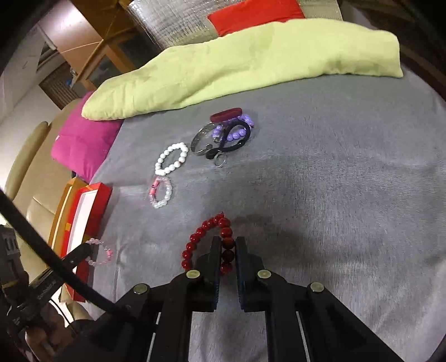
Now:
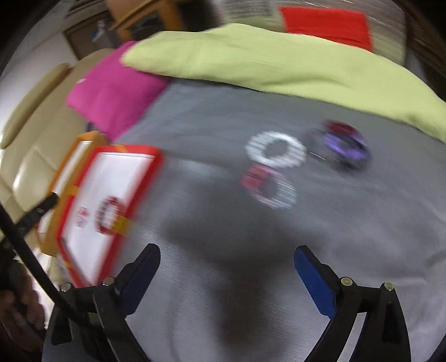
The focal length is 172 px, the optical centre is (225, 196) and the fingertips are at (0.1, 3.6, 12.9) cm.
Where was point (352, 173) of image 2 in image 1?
[228, 156]
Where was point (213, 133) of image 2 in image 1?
[139, 160]
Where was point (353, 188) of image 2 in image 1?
[222, 170]
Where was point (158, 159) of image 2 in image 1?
[102, 191]
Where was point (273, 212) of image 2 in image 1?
[156, 211]
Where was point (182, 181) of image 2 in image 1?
[118, 204]
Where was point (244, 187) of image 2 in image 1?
[148, 196]
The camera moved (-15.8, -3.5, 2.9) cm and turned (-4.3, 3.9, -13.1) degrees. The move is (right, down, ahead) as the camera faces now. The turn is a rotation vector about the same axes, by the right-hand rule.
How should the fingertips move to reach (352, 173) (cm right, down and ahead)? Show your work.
In image 1: (228, 156)
Lens distortion: too large to triangulate
Depth by eye ≈ 17.4 cm
Right of the camera ≈ 16.2 cm
Down from the camera ≈ -2.8 cm
Offset = (right, down, depth) - fingertips = (16.2, -2.8, 17.4) - (0.1, 3.6, 12.9) = (16.1, -6.4, 4.5) cm
Between the fingers? no
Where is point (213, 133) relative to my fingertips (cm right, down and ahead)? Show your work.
In image 1: (139, 160)
Lens distortion: too large to triangulate
Depth by eye ≈ 27.1 cm
Right of the camera ≈ -2.0 cm
Down from the camera ≈ -10.4 cm
Offset = (right, down, depth) - fingertips = (-2.0, -10.4, 27.1) - (0.1, 3.6, 12.9) = (-2.1, -14.0, 14.2) cm
Between the fingers? no
